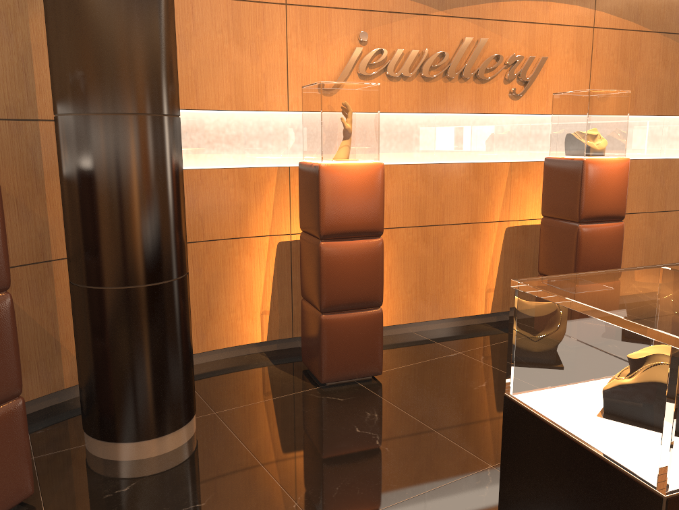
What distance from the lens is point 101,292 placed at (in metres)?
2.96

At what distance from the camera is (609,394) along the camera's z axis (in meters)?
1.50

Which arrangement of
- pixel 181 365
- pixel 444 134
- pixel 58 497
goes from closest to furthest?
pixel 58 497 < pixel 181 365 < pixel 444 134

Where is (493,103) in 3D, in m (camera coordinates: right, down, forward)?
(1.29, -1.27, 5.01)

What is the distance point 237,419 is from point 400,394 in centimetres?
107

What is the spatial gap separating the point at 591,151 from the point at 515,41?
1.19 meters

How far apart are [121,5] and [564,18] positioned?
12.7 feet

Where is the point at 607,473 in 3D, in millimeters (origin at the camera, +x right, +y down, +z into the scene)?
(676, 551, 1511)

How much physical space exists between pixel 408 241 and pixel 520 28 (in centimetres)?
200

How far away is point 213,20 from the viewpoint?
13.4ft

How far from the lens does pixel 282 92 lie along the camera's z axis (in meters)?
4.38

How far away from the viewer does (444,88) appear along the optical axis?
4.83 meters

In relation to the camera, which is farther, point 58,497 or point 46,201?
point 46,201

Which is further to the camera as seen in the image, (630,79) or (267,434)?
(630,79)

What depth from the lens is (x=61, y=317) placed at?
372cm

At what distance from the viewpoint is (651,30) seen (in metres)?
5.45

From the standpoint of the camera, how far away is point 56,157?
3576mm

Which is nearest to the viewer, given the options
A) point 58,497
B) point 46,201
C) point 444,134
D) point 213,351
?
point 58,497

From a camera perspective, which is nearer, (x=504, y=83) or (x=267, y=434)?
(x=267, y=434)

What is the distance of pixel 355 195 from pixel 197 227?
3.94ft

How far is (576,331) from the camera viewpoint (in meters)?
1.59

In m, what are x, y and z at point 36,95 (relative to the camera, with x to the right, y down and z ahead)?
(-1.75, -0.92, 3.44)

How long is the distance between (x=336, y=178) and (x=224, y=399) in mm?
1597
